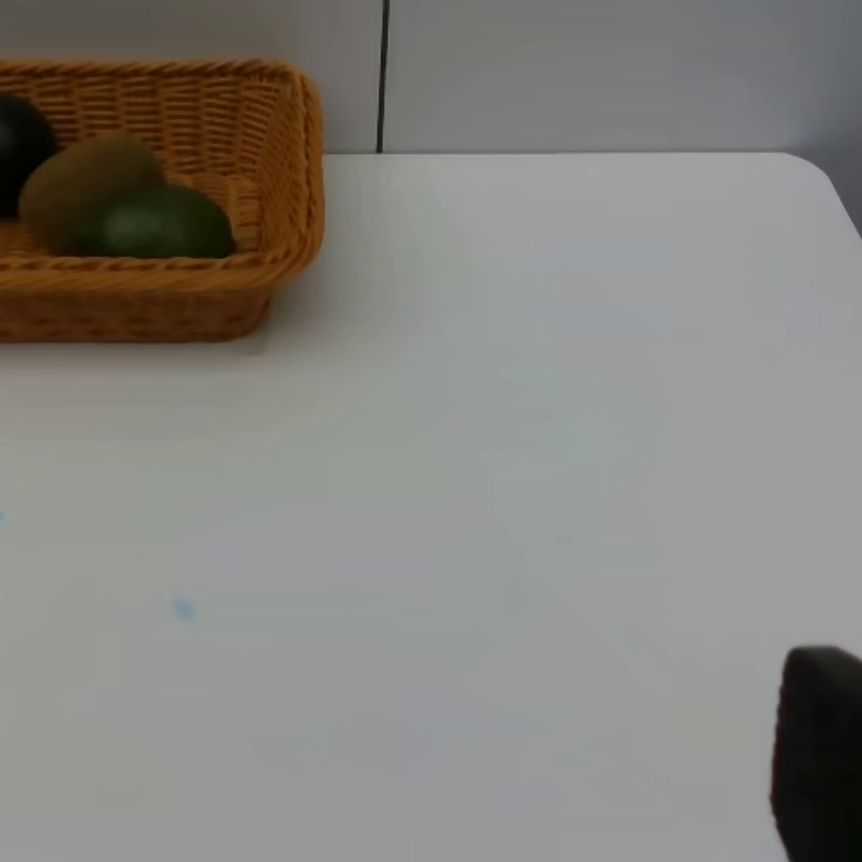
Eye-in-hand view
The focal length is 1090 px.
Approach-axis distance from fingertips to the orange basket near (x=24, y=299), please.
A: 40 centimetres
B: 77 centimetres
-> A
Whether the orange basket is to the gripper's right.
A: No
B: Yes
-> A
